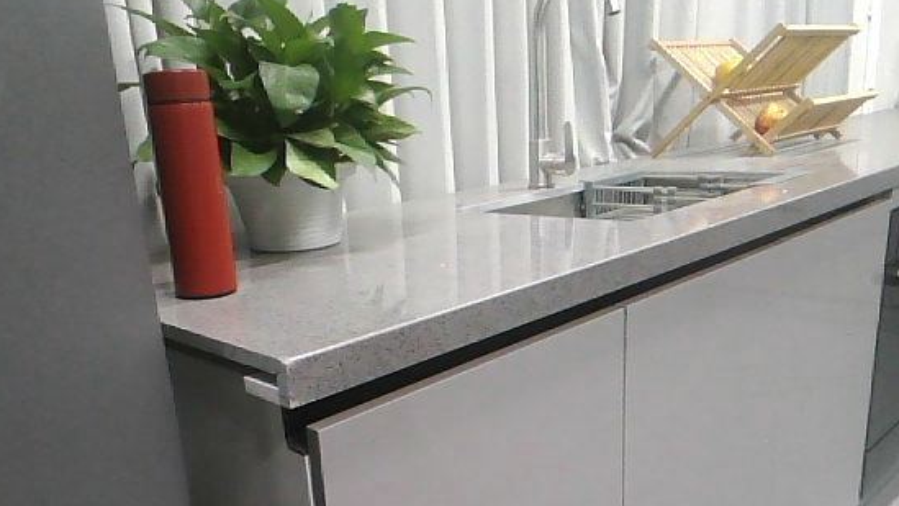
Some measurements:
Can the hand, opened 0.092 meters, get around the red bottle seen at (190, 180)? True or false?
True.
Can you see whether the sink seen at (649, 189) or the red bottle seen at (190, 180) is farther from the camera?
sink
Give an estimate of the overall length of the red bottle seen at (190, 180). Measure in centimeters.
23.0
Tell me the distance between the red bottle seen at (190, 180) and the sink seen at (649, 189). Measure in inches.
39.1
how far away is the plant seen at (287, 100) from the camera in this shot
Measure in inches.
36.7
